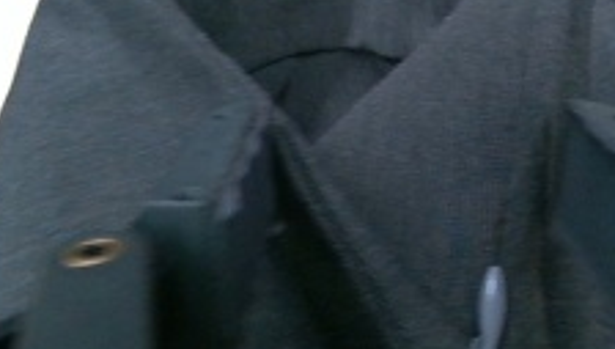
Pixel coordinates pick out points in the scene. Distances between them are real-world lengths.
As the crow flies, the point at [177, 259] to the point at [358, 34] is 19 centimetres.
From the lens, the point at [333, 64] is about 25 centimetres away.
Of the point at [311, 31] and the point at [608, 136], the camera is closer to the point at [608, 136].
Along the camera's viewing axis, the point at [86, 262] is 7 centimetres out.
The scene depth at the point at [177, 259] is 8 centimetres.
The point at [610, 34] sits 22 centimetres from the camera.
The point at [358, 34] has a depth from the camera of 25 centimetres.
